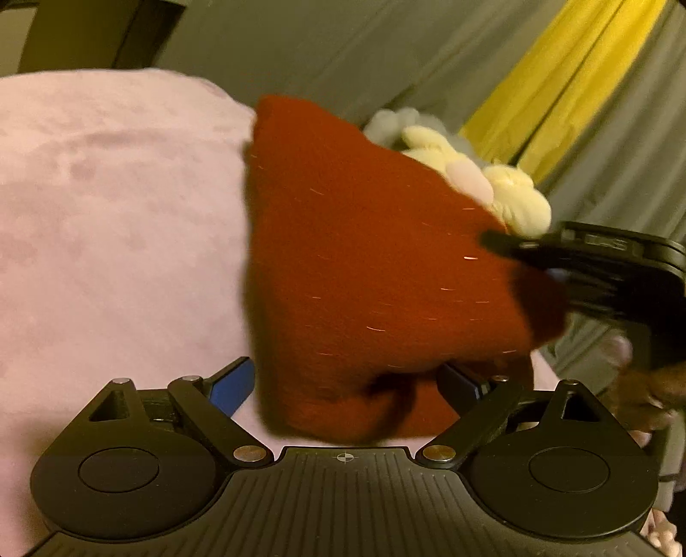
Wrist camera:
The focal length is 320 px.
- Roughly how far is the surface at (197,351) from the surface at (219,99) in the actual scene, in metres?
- ~0.423 metres
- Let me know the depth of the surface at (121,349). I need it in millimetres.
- Close to 111 millimetres.
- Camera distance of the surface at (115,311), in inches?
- Its depth is about 4.8 inches.
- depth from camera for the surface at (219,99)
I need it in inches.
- 15.6 inches or so.
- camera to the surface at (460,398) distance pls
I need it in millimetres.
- Estimated at 108 millimetres.
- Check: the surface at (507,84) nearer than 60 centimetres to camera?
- No.
